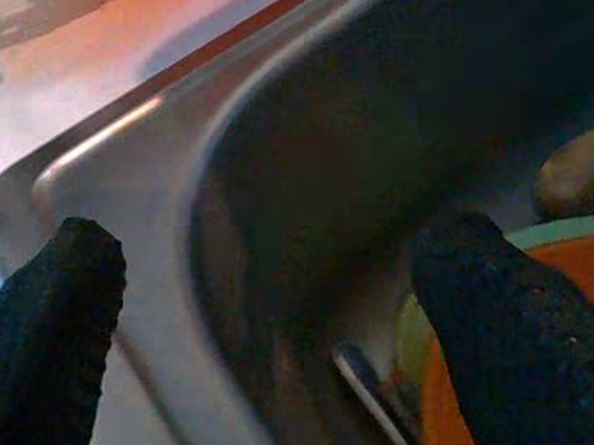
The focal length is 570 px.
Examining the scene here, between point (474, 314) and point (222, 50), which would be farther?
point (222, 50)

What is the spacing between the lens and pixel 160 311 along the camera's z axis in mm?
146

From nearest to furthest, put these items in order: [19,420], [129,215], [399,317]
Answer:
1. [19,420]
2. [129,215]
3. [399,317]

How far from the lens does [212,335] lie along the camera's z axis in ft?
0.471

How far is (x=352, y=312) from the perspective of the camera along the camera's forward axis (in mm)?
320

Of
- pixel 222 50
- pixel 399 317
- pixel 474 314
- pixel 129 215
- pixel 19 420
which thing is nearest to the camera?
pixel 19 420

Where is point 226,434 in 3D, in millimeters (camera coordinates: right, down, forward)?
(-15, 45, 119)

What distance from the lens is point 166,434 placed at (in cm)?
12.0

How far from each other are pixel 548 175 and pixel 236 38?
211 mm

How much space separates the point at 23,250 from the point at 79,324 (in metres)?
0.117

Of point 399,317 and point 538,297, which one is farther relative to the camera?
point 399,317

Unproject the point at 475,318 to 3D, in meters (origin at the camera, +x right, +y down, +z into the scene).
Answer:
(0.025, 0.014, 0.084)

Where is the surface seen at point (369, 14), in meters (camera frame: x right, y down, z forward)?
(0.031, -0.091, 0.247)

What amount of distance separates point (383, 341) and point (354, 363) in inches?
0.87

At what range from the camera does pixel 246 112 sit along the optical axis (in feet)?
0.708

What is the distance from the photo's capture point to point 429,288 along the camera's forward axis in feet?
0.319

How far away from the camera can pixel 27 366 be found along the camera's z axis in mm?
62

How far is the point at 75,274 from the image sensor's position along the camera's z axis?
0.080 metres

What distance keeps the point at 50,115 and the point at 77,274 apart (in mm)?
190

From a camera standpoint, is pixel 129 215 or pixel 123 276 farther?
pixel 129 215

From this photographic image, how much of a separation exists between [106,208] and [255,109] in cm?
7.1

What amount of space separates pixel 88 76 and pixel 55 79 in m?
0.021

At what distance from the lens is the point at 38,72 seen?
276 mm
